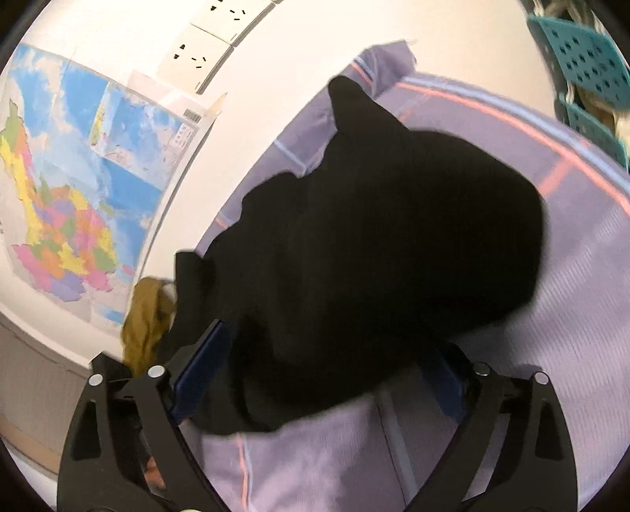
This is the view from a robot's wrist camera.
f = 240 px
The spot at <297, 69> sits 253 mm from the camera.
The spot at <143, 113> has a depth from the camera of 248 mm.
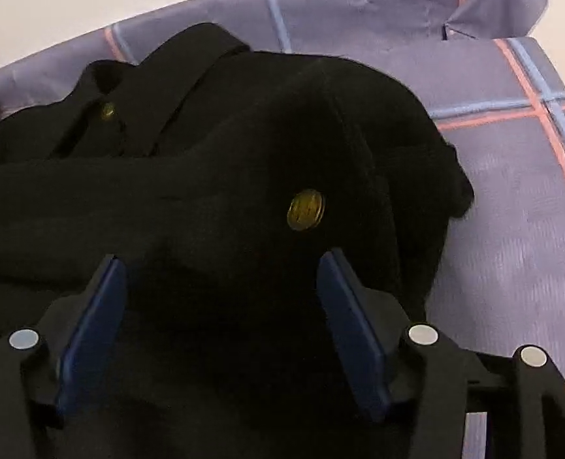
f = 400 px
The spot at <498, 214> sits 168 mm from the camera.
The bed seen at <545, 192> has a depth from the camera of 165 mm.
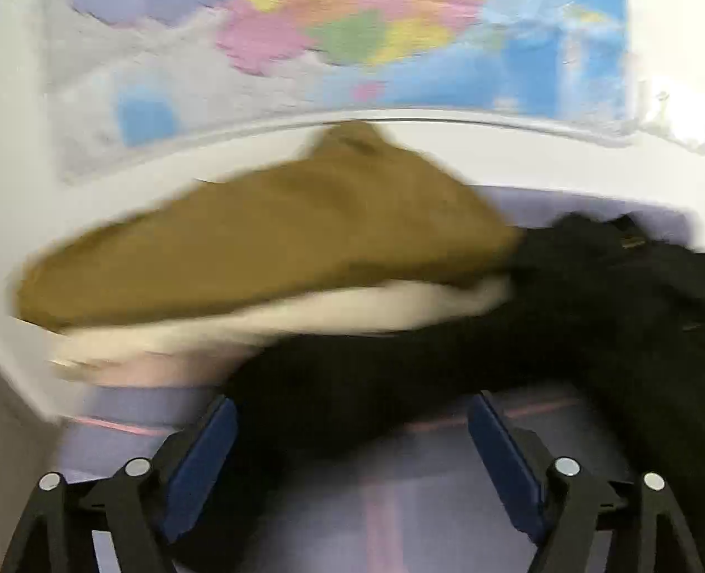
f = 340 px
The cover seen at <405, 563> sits 150 mm from the camera.
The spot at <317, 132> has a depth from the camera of 395 mm.
